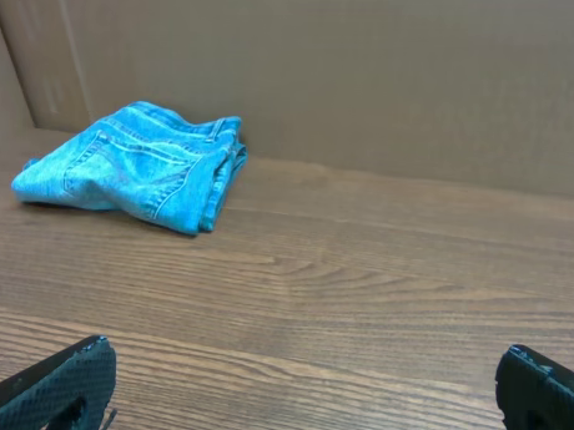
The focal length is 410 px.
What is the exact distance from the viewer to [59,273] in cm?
37.3

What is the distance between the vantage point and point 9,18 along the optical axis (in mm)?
601

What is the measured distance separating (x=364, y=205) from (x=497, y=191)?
209 mm

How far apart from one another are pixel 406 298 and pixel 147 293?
227 mm

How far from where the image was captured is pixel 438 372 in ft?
0.961

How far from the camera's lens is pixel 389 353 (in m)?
0.307

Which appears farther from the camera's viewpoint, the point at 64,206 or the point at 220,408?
the point at 64,206

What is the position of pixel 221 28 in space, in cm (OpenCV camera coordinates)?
(-8.6, -24.8, 54.1)

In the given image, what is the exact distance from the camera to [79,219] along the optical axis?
451 millimetres

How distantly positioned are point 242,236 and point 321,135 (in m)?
0.229

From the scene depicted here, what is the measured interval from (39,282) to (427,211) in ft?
1.382

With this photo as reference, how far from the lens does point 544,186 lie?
1.842 ft

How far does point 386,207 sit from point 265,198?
153 mm

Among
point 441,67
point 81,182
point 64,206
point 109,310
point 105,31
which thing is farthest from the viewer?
point 105,31

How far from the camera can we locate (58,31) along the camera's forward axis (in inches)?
23.45

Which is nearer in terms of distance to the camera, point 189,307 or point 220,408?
point 220,408

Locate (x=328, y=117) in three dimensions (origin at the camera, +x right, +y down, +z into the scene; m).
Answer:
(0.060, -0.138, 0.575)

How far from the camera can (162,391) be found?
0.896 feet

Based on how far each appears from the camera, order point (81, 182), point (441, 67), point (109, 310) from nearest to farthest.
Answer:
1. point (109, 310)
2. point (81, 182)
3. point (441, 67)

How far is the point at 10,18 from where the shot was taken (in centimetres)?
60.1

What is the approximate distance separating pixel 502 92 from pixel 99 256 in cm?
51.3

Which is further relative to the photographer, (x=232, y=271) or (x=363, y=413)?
(x=232, y=271)

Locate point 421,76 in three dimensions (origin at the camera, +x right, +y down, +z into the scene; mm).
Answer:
(176, -181, 520)
